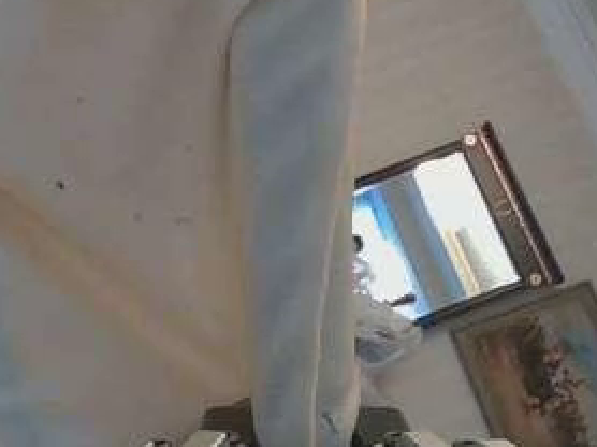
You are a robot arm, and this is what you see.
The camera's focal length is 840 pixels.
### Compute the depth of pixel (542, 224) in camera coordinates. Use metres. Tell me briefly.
Somewhere near 3.63m.

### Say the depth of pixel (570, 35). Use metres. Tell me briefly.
3.81m.

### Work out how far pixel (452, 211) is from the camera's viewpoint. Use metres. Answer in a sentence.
The depth is 3.62m.

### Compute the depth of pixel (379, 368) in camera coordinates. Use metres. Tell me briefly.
Roughly 3.07m.

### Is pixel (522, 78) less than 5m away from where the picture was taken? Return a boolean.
True

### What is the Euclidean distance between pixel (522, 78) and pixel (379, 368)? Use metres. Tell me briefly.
About 1.55m apart.

